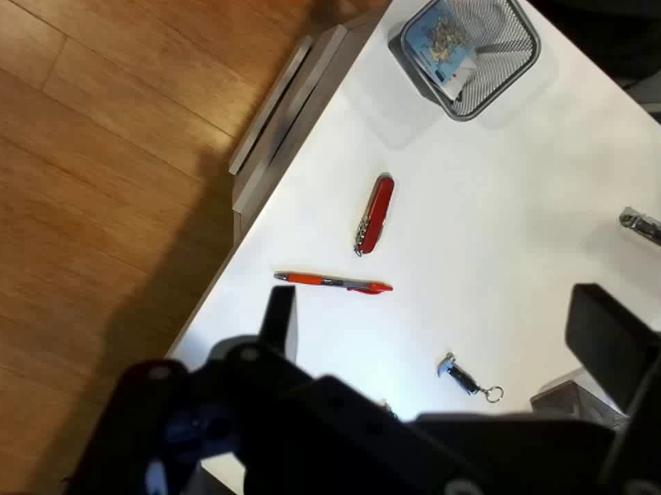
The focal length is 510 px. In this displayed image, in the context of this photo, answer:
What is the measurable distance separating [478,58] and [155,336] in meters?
1.155

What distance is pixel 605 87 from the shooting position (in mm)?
573

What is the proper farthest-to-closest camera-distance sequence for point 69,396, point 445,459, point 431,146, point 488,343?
point 69,396
point 488,343
point 431,146
point 445,459

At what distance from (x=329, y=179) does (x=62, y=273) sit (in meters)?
0.994

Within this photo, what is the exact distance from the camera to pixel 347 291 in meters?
0.600

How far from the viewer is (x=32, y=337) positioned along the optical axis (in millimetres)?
1311

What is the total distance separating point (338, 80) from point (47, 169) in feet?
3.038

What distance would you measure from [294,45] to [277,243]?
79.2 centimetres

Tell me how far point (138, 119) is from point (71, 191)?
0.775 feet

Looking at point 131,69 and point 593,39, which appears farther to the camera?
point 131,69

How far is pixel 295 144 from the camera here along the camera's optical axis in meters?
0.574

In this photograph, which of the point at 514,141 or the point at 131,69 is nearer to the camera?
the point at 514,141

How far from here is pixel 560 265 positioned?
641mm

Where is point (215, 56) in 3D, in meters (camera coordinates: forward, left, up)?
(1.174, 0.265, 0.444)

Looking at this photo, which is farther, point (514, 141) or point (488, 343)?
point (488, 343)

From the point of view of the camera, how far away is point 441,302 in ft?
2.065

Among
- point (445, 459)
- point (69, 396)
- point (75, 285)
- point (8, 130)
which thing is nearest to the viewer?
point (445, 459)

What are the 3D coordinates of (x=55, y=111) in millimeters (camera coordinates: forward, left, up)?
(1152, 621, 307)

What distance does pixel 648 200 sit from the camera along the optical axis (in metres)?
0.630

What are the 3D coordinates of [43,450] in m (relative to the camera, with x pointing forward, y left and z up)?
(1.426, 0.806, -0.572)

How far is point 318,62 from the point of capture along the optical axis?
0.765 meters

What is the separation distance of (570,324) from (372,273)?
1.447 feet

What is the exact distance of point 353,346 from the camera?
0.625 m
